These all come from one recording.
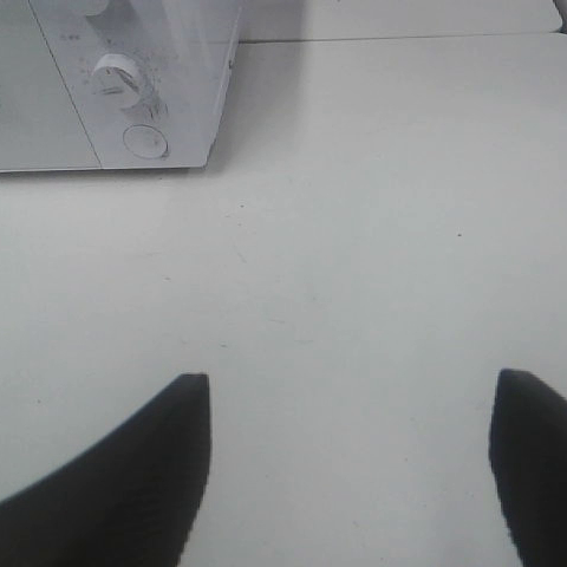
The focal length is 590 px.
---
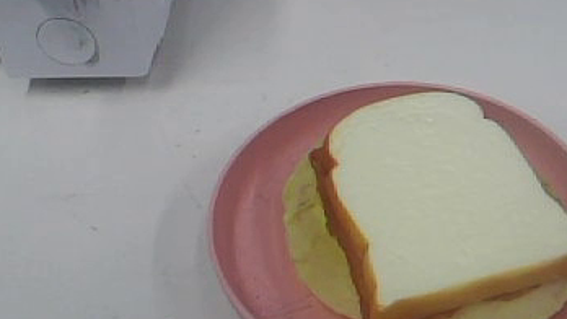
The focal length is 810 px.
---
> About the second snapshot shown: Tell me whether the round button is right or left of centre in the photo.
left
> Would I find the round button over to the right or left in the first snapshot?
left
